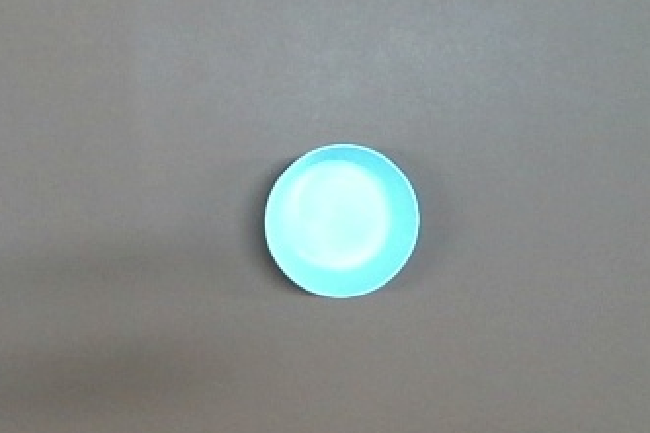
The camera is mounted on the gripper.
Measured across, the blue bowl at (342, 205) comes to 12.3 cm.
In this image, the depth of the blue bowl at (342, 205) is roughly 62.4 cm.
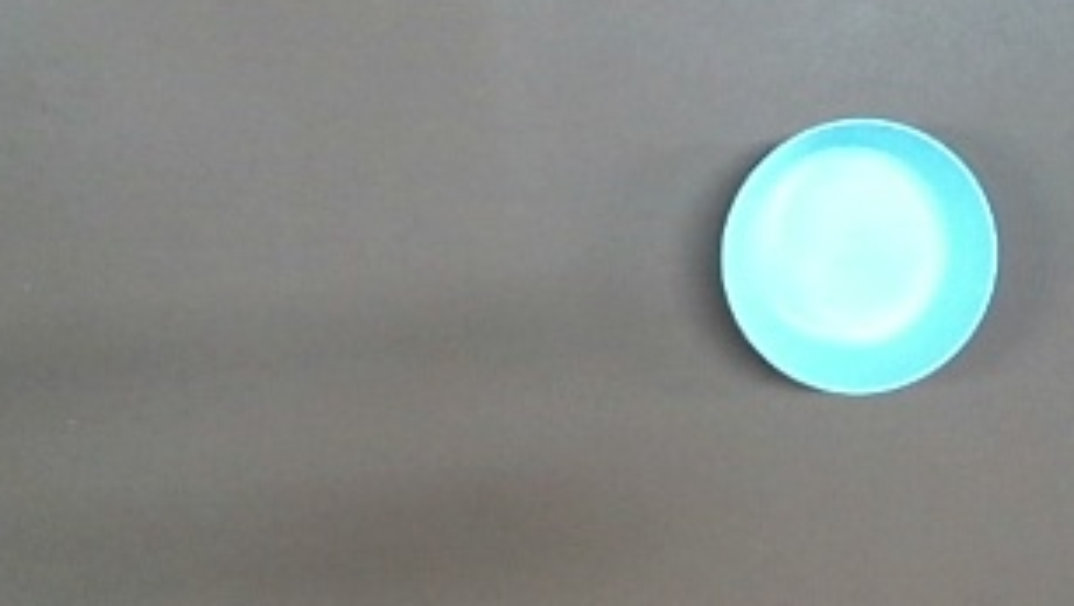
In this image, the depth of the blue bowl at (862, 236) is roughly 62.4 cm.
